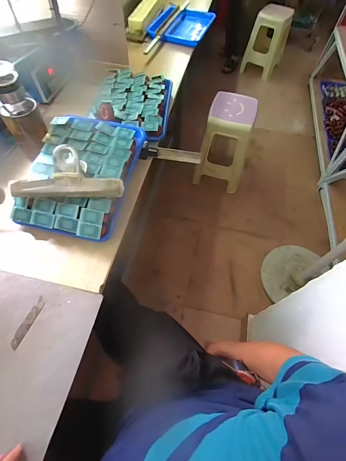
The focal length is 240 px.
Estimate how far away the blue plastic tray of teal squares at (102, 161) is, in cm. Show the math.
Opposite edges: (97, 120), (57, 232)
Physical span ≈ 28.5 cm
Apparent span = sqrt((97 - 57)^2 + (232 - 120)^2) = 119 px
Depth = focal length * physical span / apparent span = 240 * 28.5 / 119 = 57.5 cm
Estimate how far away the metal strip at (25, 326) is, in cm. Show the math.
Opposite edges: (43, 298), (11, 348)
Physical span ≈ 11.4 cm
Apparent span = sqrt((43 - 11)^2 + (348 - 298)^2) = 59 px
Depth = focal length * physical span / apparent span = 240 * 11.4 / 59 = 46.4 cm
